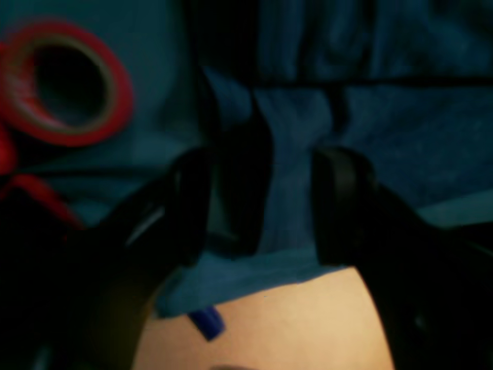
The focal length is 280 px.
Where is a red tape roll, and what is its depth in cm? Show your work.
Pixel: (18, 103)
Edge pixels: (38, 138), (91, 34)
Apparent span = √((91 - 38)² + (138 - 34)²) = 117 px
Actual span ≈ 4.9 cm
Distance = focal length × actual span / apparent span = 280 × 4.9 / 117 = 11.7 cm
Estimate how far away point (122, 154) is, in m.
0.140
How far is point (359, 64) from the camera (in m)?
0.144
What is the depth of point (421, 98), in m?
0.164
